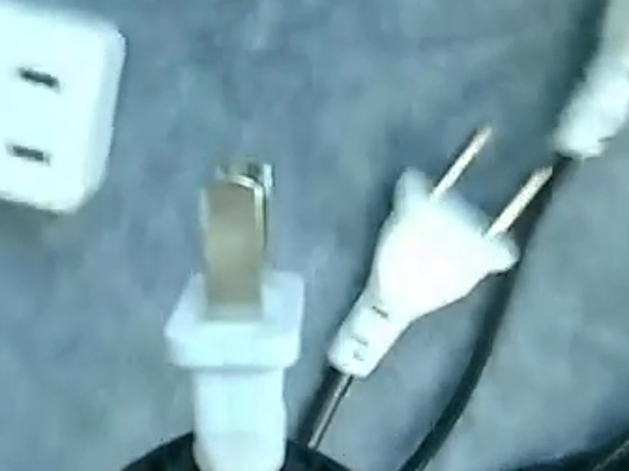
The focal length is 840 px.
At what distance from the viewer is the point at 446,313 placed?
0.16 meters

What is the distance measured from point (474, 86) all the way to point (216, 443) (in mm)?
79

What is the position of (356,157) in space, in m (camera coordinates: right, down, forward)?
(0.008, -0.014, 0.154)

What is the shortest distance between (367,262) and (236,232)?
0.06 meters

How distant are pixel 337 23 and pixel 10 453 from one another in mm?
108

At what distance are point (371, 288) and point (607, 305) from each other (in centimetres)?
4.6

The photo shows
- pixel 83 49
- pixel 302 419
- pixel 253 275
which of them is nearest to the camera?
pixel 253 275

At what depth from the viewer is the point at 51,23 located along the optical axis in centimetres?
12.9

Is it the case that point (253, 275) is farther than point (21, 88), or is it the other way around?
point (21, 88)

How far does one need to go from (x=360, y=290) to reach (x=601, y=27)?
0.06 m

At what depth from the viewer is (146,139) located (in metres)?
0.15

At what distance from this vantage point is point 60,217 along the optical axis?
0.16m

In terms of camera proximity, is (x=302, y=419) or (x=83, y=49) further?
(x=302, y=419)

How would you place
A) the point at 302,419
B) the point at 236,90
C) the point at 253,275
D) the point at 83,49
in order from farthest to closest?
the point at 302,419, the point at 236,90, the point at 83,49, the point at 253,275

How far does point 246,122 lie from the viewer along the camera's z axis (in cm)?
15.1

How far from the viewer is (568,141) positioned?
5.93 inches

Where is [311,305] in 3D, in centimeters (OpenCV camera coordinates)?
(-0.1, 1.4, 16.2)

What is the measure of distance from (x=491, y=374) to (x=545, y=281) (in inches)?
0.86

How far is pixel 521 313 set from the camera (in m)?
0.16

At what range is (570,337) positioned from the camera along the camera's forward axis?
16.6cm

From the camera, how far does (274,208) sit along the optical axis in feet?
0.51

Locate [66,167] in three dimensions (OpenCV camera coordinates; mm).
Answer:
(-39, -11, 134)
